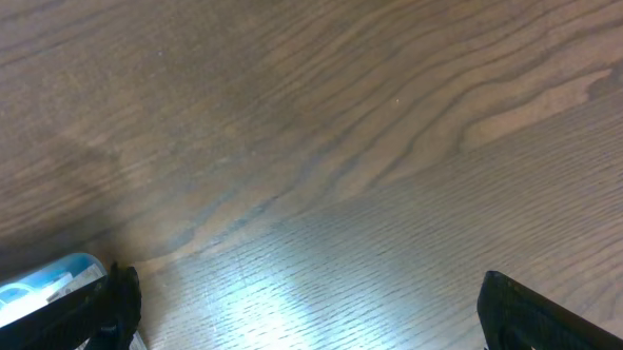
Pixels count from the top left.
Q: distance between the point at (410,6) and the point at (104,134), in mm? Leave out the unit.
248

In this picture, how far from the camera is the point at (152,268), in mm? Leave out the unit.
275

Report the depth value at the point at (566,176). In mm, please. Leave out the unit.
268

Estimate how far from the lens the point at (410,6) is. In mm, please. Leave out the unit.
247

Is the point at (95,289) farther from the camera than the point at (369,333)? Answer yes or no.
No

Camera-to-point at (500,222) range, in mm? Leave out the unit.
273

